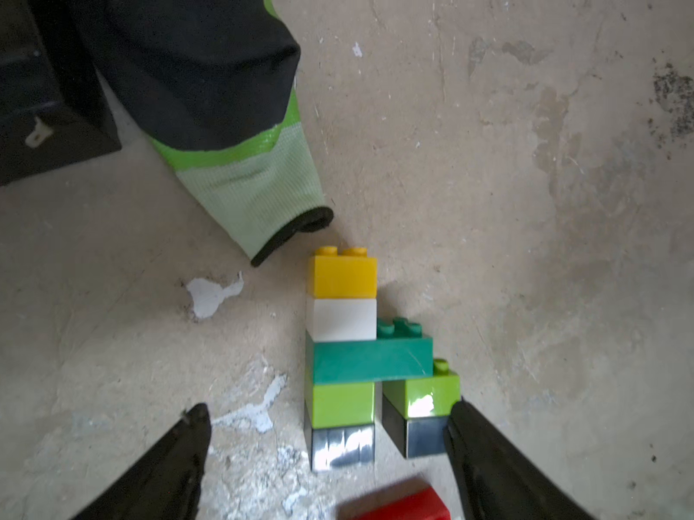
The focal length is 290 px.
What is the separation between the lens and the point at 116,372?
146mm

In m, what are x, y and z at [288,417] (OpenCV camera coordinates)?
(-0.034, 0.084, 0.168)

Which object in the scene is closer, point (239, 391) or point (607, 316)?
point (239, 391)

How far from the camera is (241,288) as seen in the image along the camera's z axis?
16.2 cm

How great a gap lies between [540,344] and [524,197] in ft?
0.320

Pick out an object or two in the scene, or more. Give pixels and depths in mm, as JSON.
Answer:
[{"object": "giraffe", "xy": [368, 360], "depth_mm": 146}]

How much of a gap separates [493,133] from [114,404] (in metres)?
0.273

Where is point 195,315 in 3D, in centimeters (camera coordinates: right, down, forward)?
(-8.2, 2.8, 15.6)

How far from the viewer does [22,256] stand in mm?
136

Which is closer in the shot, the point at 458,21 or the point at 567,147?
the point at 458,21

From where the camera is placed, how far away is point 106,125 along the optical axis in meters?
0.133

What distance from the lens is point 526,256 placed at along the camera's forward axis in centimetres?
21.0

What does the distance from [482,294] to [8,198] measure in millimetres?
269

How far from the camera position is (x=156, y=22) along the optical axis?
0.440 ft

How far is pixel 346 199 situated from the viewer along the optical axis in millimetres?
177

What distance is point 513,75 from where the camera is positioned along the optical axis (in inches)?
8.23

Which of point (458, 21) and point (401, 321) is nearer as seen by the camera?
point (401, 321)

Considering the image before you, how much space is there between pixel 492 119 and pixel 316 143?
125 mm
